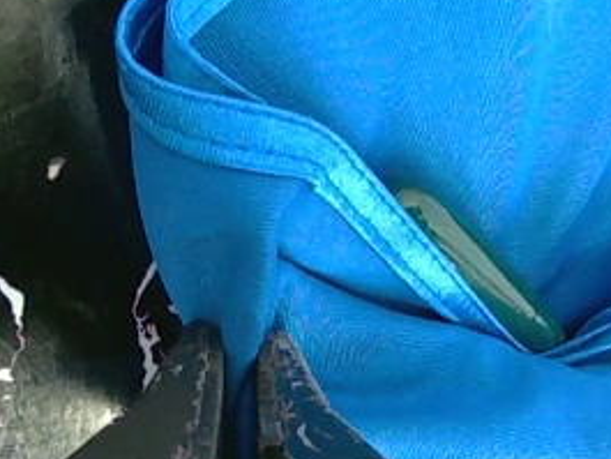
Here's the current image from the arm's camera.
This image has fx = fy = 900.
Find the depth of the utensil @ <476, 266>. 18.2 cm
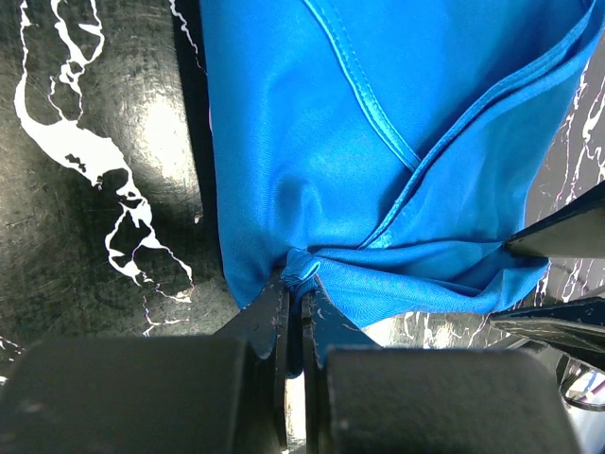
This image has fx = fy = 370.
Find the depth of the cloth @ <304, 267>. 13.8 cm
